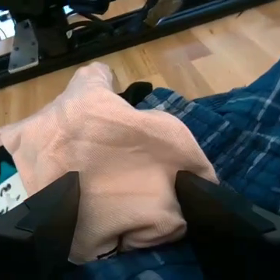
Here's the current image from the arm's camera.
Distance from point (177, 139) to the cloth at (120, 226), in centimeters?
4.4

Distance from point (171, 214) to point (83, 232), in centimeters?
3.8

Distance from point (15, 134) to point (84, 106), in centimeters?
4.5

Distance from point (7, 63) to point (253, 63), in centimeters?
37.9

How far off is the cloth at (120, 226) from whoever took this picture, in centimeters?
10.4

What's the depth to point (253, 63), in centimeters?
34.5

